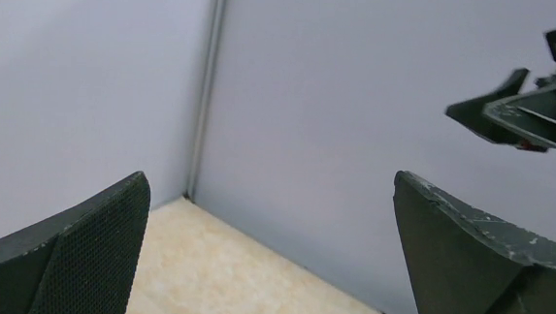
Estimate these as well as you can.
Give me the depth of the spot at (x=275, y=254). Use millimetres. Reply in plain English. The distance from the camera to the spot at (x=275, y=254) is 1082 millimeters.
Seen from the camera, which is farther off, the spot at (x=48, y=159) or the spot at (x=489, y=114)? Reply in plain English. Of the spot at (x=48, y=159) and the spot at (x=489, y=114), the camera is farther from the spot at (x=48, y=159).
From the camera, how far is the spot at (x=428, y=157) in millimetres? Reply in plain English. The spot at (x=428, y=157) sits 906 millimeters from the camera.
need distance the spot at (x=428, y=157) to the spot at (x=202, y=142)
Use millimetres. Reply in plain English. From the spot at (x=428, y=157) to the spot at (x=202, y=142) it is 641 millimeters.
